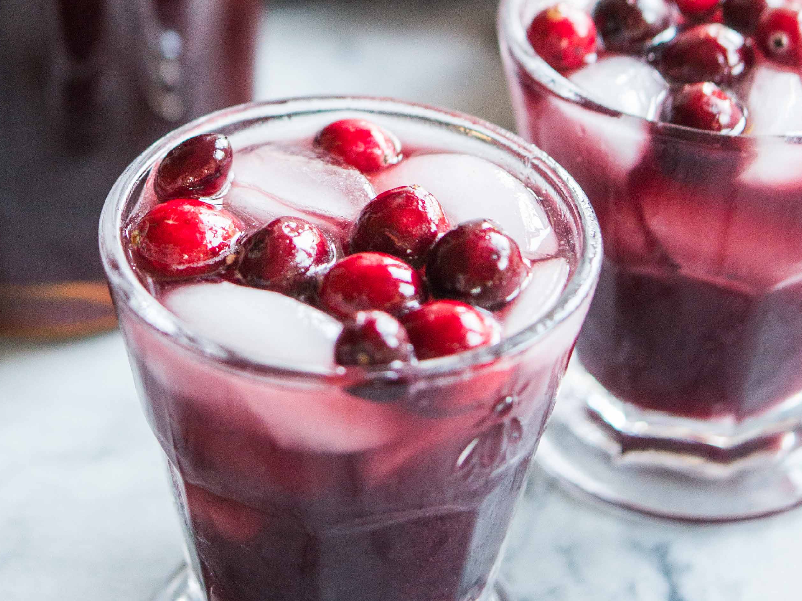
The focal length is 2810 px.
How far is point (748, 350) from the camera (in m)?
0.55
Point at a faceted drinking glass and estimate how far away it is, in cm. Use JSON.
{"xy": [348, 492], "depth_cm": 47.4}
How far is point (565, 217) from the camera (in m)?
0.50
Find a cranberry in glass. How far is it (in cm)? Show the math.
Location: (185, 238)
Endpoints: (132, 246), (241, 233)
Span in the image = sqrt((241 - 132)^2 + (246 - 233)^2) = 110 px
True span ≈ 1.9 cm
Depth = focal length * true span / span in the image = 2810 * 1.9 / 110 = 48.5 cm
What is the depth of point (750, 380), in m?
0.55
